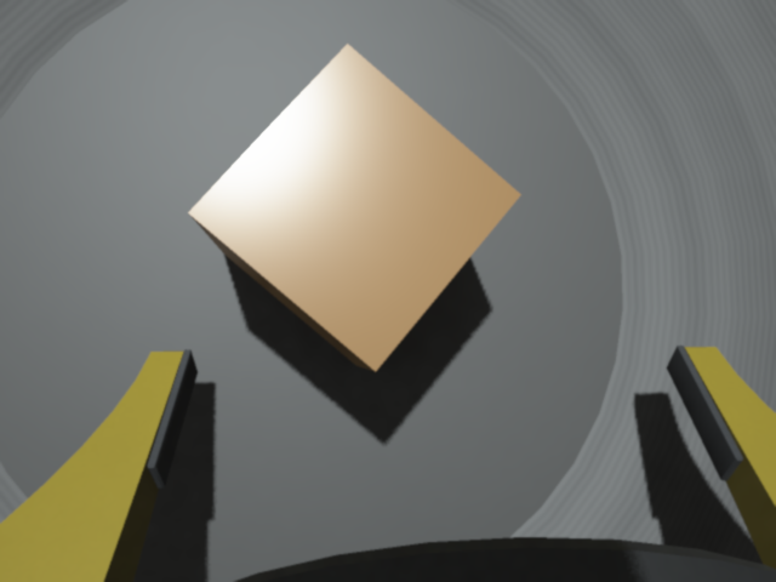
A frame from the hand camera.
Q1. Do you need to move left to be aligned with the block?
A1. yes

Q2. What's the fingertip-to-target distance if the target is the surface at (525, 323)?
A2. 3 cm

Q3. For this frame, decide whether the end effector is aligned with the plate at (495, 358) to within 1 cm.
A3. no

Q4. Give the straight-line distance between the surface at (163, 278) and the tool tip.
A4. 6 cm

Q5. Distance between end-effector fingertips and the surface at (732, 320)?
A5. 7 cm

